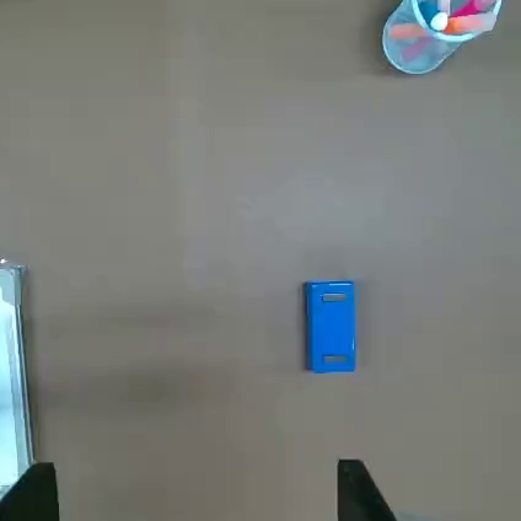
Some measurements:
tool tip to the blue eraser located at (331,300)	16.6 inches
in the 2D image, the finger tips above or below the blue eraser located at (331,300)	below
